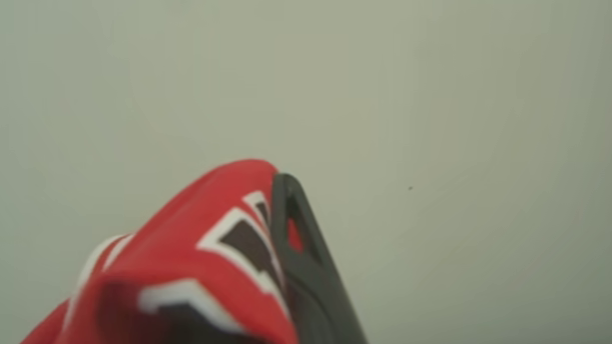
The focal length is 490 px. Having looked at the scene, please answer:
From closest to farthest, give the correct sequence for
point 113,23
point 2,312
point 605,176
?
point 113,23 → point 2,312 → point 605,176

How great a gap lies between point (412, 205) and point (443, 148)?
87mm

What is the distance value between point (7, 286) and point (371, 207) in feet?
1.558

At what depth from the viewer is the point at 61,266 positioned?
23.30 inches

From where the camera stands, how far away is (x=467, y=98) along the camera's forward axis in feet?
2.085

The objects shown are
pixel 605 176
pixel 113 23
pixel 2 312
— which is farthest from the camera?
pixel 605 176

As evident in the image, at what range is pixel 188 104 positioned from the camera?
1.880 feet

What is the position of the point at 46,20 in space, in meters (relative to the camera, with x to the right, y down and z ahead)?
(-0.284, -0.167, 0.517)

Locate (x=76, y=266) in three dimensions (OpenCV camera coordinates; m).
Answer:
(-0.287, 0.118, 0.593)

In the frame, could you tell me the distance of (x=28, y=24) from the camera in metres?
0.514

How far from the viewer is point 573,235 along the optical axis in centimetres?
72.6

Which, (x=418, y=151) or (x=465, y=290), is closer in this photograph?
(x=418, y=151)

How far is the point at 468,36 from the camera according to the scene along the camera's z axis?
612mm

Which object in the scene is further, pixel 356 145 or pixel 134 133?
pixel 356 145

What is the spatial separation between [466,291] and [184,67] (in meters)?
0.507

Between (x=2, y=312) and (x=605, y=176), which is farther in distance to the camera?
(x=605, y=176)

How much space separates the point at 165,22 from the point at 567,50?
0.506 meters

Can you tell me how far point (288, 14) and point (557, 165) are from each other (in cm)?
42.8

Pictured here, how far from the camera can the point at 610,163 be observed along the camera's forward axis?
0.697 meters

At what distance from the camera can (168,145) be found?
0.581 metres

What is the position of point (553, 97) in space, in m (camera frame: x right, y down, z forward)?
(0.328, -0.099, 0.653)

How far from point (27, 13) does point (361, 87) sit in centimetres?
38.9

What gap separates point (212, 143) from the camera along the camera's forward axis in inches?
23.12
